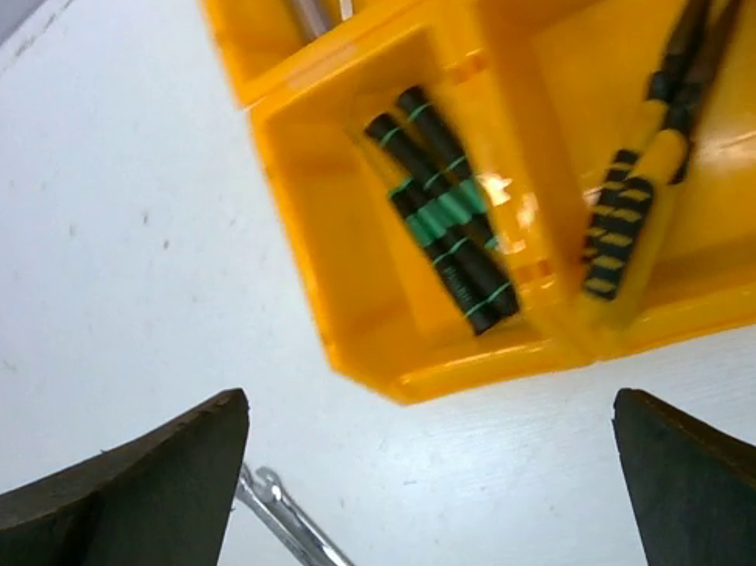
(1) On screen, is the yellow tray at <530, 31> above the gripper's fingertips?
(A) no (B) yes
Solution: (B) yes
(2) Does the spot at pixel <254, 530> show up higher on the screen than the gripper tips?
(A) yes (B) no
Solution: (B) no
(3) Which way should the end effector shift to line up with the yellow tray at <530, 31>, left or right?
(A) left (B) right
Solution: (B) right
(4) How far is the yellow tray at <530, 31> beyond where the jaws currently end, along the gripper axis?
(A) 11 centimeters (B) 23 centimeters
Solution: (B) 23 centimeters
